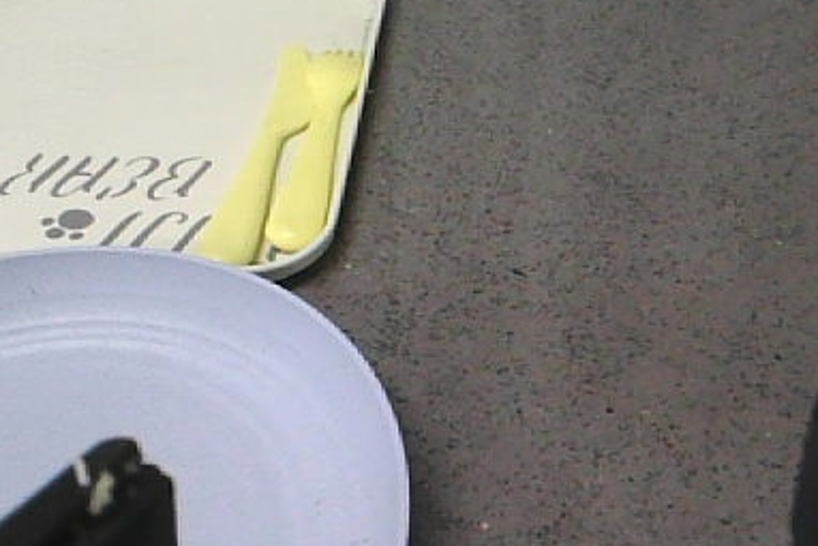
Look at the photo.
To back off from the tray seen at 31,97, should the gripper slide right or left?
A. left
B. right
B
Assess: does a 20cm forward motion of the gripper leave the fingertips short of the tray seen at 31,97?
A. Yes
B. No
A
